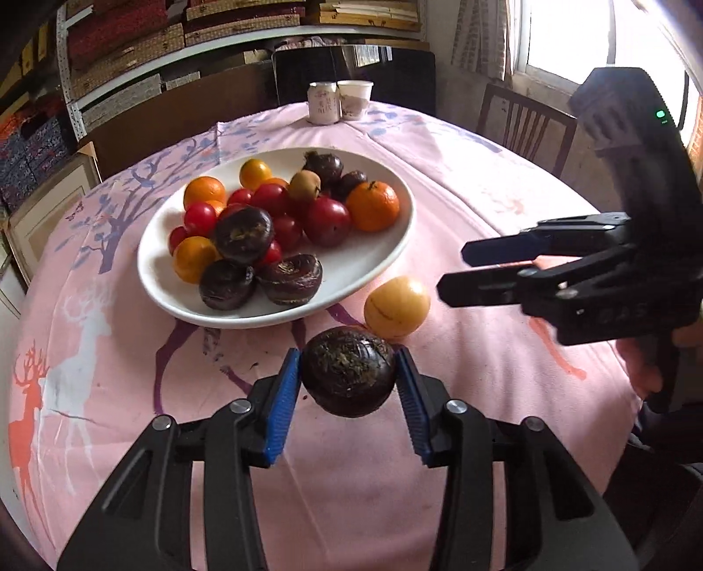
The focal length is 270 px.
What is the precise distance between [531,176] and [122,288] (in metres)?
0.571

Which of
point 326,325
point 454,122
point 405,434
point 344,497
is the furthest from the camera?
point 454,122

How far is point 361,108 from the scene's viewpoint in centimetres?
47.2

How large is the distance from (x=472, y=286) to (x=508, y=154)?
41.5 cm

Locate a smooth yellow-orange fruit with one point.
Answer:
(396, 306)

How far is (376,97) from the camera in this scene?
1.143 m

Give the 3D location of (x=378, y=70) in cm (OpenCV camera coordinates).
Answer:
(15.5, -112.0, 104.3)

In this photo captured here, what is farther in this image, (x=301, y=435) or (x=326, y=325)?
(x=326, y=325)

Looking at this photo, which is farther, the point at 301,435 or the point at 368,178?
the point at 368,178

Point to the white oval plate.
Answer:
[382, 259]

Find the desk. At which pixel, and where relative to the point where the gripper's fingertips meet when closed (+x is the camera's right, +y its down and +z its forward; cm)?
(462,175), offset (15.6, -19.0, 19.1)

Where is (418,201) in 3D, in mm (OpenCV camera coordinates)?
(78, -97, 280)

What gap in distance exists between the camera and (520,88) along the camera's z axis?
89.9cm

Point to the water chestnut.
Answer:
[347,377]

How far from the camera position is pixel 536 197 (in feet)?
0.961

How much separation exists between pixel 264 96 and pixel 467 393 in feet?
4.312

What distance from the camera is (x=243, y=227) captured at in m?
0.168

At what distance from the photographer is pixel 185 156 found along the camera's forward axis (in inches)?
16.68

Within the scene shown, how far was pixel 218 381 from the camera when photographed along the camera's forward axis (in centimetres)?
15.7

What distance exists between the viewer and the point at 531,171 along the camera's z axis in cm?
34.2

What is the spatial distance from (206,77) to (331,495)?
52.65 inches
